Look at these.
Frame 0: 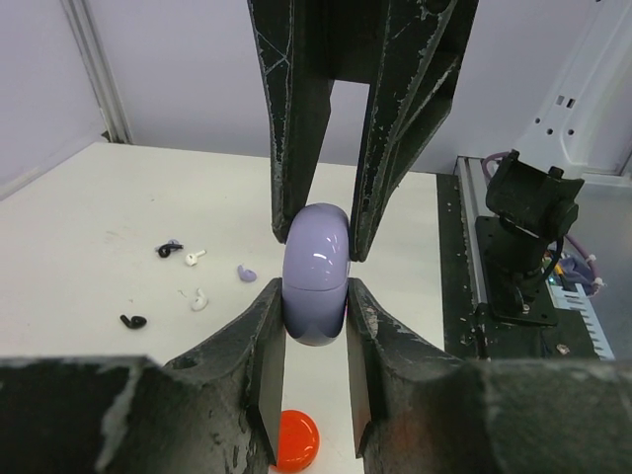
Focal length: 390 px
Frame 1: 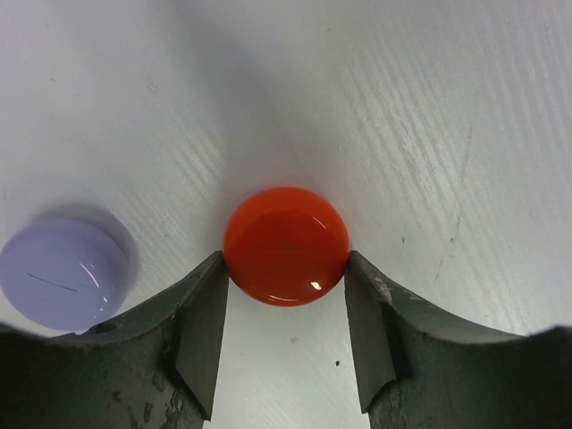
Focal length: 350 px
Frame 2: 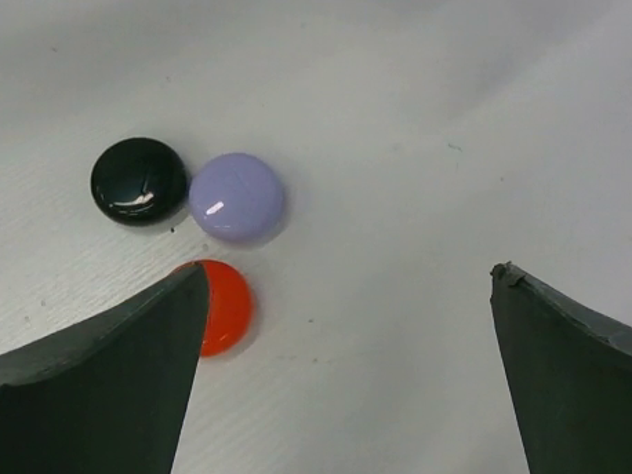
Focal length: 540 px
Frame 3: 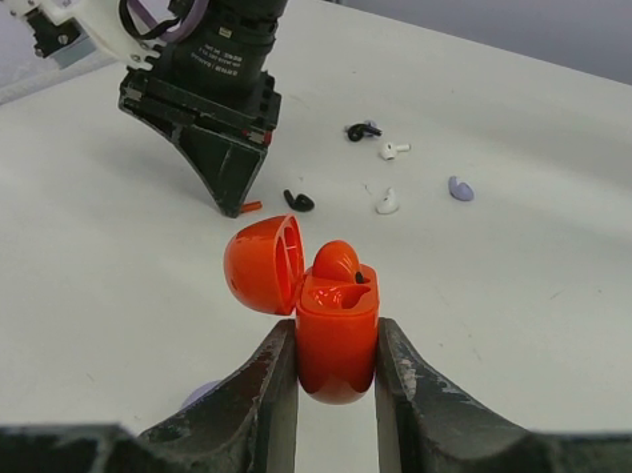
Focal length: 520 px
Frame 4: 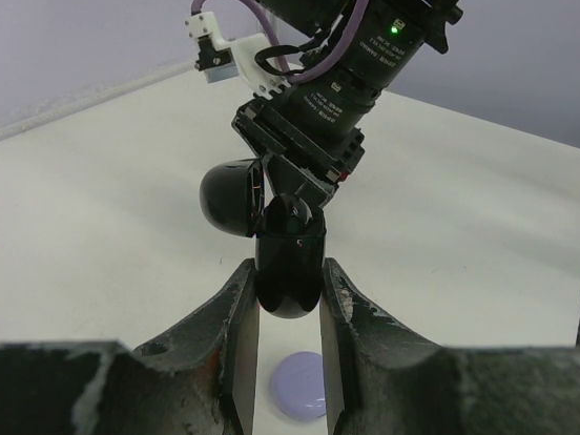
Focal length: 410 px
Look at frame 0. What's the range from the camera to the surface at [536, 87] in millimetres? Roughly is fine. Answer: About 647 mm from the camera.
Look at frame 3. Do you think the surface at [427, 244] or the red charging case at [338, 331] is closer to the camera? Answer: The red charging case at [338, 331].
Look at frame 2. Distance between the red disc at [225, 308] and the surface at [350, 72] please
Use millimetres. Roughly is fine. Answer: roughly 163 mm
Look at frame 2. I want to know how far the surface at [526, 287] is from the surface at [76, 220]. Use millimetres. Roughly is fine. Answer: Approximately 250 mm.
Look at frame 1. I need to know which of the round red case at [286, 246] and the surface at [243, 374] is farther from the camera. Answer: Probably the surface at [243, 374].
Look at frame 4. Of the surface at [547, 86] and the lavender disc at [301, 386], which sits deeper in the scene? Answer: That would be the surface at [547, 86].
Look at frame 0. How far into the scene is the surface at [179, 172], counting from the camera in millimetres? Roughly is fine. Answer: The surface at [179, 172] sits about 700 mm away.
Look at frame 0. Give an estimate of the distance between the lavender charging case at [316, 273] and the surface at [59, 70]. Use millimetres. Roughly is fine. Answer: I'd say 828 mm.
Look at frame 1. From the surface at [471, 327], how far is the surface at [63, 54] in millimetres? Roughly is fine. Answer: My estimate is 151 mm.
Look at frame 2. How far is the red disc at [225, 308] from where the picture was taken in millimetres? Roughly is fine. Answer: Roughly 272 mm from the viewpoint.
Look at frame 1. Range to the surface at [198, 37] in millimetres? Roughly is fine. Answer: Maybe 119 mm.
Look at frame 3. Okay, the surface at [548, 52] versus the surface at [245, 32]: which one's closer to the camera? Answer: The nearer one is the surface at [245, 32].
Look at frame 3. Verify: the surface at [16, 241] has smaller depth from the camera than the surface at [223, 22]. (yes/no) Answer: No.
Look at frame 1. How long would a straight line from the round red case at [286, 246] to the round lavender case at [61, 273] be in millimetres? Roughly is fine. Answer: roughly 87 mm
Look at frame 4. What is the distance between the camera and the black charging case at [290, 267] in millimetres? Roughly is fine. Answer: Estimated at 119 mm.
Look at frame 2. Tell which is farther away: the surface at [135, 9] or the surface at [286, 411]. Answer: the surface at [135, 9]
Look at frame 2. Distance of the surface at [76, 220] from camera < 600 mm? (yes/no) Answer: Yes.
